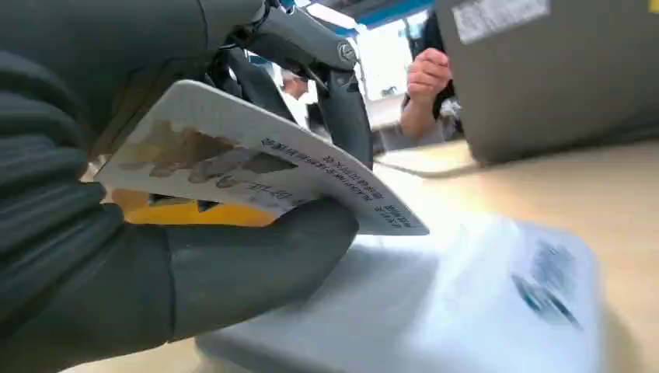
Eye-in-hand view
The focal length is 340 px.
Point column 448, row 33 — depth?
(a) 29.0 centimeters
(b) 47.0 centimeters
a

